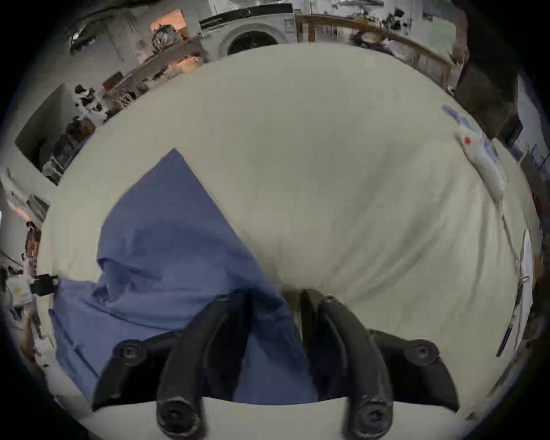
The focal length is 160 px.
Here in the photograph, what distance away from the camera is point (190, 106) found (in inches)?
9.49

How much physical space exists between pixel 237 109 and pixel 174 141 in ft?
0.411

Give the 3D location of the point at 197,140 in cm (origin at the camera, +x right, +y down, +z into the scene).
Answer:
(-12.9, -13.4, 23.2)

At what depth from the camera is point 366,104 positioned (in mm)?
204

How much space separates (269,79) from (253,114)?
0.299 feet

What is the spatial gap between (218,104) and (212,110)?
16 millimetres

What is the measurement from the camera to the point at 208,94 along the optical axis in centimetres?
24.0

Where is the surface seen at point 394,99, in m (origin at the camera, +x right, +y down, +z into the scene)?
(0.221, -0.223, 0.191)

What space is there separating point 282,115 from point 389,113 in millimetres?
190

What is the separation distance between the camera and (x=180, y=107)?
24.5 centimetres

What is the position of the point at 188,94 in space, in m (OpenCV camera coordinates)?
(-0.185, -0.268, 0.248)

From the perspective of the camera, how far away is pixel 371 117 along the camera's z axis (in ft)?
0.673

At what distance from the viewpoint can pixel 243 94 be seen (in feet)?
0.761

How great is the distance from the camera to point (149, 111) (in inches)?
10.38

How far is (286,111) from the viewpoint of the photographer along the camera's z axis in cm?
22.3

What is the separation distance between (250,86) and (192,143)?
150 mm

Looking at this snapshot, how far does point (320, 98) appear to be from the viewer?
0.710 ft

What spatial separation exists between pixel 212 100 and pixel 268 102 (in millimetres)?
110
